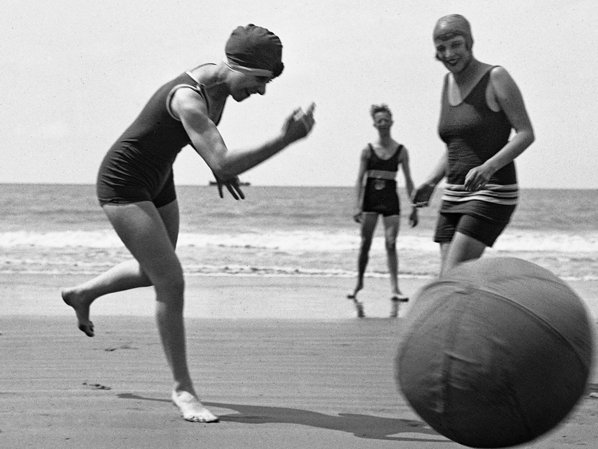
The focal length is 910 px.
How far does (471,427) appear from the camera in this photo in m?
3.37

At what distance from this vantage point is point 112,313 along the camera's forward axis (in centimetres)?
850

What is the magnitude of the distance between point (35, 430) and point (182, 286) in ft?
3.11

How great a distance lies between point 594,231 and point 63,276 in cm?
2417

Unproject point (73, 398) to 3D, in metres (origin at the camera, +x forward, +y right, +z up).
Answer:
(4.76, -1.18, -0.91)

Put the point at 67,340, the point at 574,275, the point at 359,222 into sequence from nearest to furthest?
the point at 67,340, the point at 359,222, the point at 574,275

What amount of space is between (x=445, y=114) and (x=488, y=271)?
155 cm

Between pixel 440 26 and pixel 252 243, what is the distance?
19.1 metres

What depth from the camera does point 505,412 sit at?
10.8 feet

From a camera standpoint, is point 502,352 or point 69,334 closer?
point 502,352

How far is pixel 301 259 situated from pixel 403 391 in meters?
13.3

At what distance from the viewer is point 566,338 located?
334cm

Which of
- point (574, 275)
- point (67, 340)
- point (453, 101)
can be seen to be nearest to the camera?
point (453, 101)

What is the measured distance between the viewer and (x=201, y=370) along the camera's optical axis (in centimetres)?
578

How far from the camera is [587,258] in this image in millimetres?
18293

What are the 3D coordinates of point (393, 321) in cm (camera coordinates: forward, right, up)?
(816, 84, -86)

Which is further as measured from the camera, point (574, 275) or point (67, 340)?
point (574, 275)

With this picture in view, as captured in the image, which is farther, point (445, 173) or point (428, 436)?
point (445, 173)

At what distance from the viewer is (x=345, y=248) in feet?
69.7

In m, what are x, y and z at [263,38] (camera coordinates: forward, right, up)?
(4.27, -0.17, 0.87)

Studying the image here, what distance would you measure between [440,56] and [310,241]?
783 inches

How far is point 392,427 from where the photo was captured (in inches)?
169

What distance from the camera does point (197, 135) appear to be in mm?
4069
